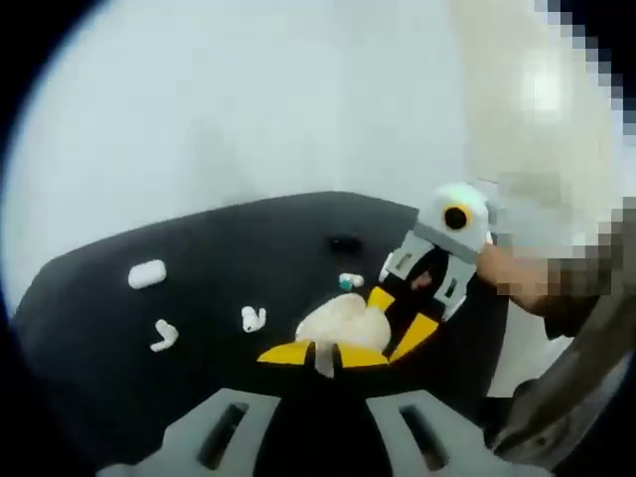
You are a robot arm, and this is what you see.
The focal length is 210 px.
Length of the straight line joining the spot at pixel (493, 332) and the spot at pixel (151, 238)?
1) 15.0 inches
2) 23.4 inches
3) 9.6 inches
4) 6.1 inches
2
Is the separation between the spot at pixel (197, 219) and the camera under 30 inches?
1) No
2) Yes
2
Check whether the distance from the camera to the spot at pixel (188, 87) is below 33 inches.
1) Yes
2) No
1
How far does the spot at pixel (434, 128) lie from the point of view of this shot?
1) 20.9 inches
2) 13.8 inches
1
